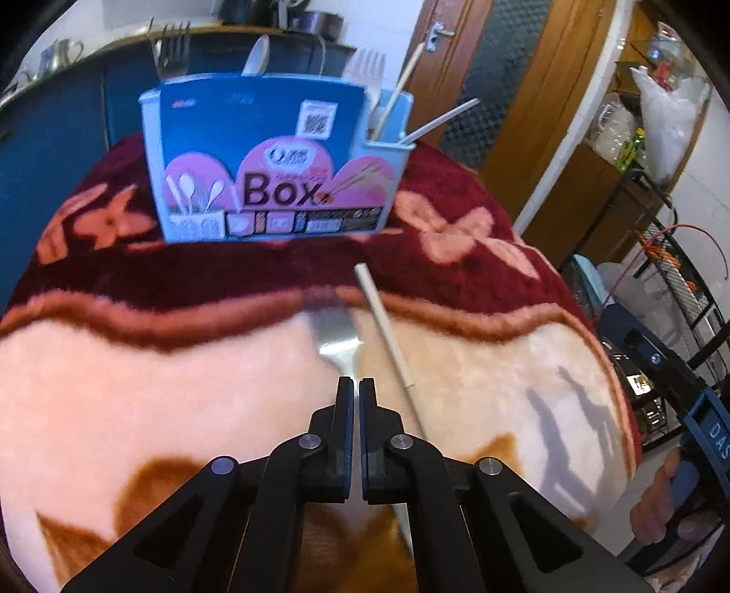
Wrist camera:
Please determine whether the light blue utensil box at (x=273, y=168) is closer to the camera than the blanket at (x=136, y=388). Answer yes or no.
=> no
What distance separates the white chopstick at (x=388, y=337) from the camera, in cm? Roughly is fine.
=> 16 centimeters
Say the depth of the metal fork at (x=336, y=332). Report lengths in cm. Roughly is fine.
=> 16 centimeters
